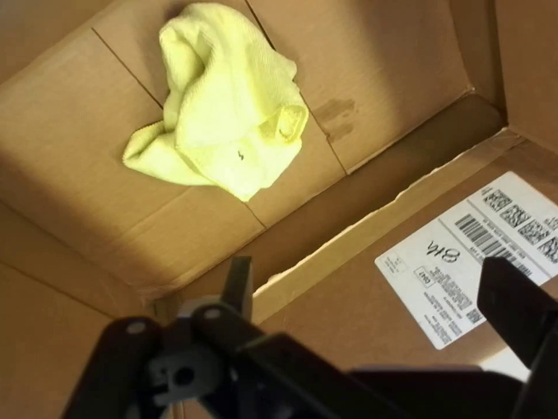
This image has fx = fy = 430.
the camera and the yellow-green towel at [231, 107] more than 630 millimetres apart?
No.
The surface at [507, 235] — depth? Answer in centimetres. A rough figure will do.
37 centimetres.
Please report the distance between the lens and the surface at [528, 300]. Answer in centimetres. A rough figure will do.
13 centimetres.
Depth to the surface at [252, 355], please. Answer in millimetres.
90 millimetres.
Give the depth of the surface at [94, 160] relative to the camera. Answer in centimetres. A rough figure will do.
41 centimetres.
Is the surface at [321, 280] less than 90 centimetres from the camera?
Yes.
